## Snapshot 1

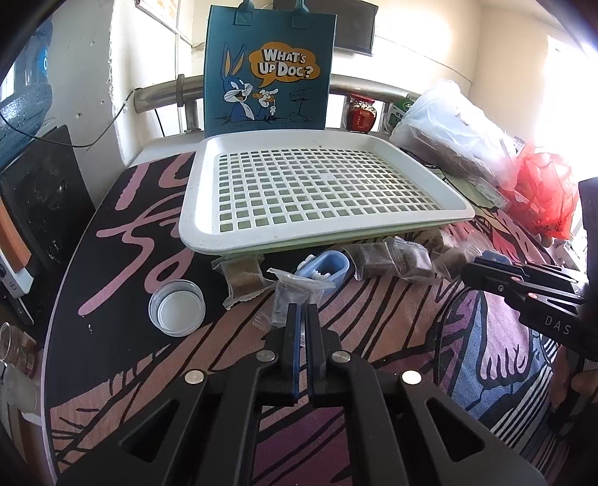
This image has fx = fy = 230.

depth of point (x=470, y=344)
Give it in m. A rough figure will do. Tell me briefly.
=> I'd say 0.14m.
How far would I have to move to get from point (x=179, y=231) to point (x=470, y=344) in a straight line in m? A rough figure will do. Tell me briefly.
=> It comes to 0.24m.
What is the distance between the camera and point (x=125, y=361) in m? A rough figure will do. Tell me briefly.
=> Roughly 0.11m from the viewpoint.
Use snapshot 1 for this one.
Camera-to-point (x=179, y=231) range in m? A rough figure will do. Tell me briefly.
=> It's about 0.15m away.
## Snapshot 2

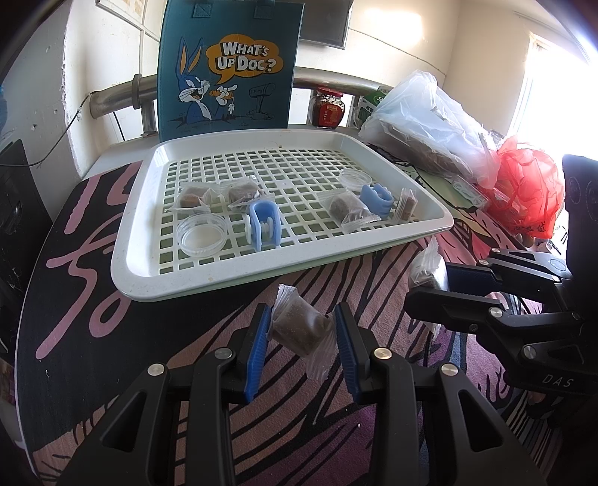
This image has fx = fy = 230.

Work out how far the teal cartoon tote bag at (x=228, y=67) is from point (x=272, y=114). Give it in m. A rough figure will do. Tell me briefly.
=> It's about 0.13m.
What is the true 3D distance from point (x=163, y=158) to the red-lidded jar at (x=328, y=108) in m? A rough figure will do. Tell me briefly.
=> Straight line: 0.39m.
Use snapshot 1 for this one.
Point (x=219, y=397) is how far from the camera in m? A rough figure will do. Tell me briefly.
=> Point (x=219, y=397) sits about 0.06m away.
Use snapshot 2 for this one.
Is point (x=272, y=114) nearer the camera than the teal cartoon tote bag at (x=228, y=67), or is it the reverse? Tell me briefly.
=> The teal cartoon tote bag at (x=228, y=67), it seems.
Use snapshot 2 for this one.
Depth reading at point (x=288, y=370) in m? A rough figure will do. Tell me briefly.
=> The camera is 0.12m from point (x=288, y=370).
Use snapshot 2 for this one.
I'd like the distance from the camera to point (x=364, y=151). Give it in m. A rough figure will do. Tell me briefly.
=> 0.32m.
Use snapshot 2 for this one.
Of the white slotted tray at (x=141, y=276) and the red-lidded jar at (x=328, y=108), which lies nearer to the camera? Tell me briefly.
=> The white slotted tray is closer.
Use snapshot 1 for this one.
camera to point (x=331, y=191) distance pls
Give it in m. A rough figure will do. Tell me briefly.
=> 0.25m from the camera.
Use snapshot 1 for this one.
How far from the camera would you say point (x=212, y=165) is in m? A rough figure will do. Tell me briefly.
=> Depth: 0.27m.
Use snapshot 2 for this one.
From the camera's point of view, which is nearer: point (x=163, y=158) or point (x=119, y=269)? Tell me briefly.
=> Point (x=119, y=269) is closest.
